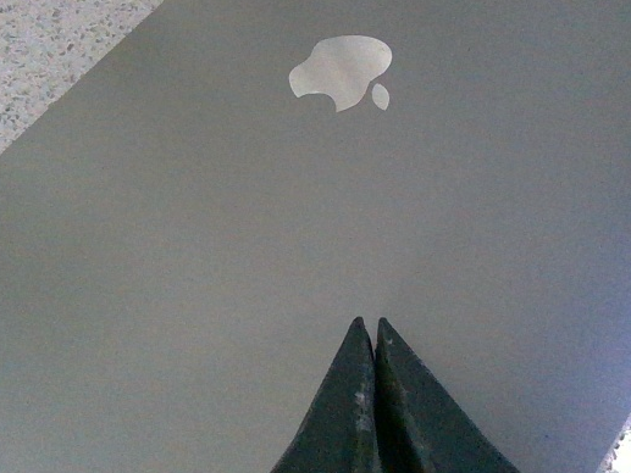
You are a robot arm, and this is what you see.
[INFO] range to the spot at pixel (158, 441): 127 mm
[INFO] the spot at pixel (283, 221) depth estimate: 136 mm
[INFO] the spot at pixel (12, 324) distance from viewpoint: 160 mm
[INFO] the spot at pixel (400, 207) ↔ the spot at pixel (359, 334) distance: 44 mm
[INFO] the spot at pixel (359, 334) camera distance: 89 mm
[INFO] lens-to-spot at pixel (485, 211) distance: 115 mm
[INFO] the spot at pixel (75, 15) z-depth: 219 mm
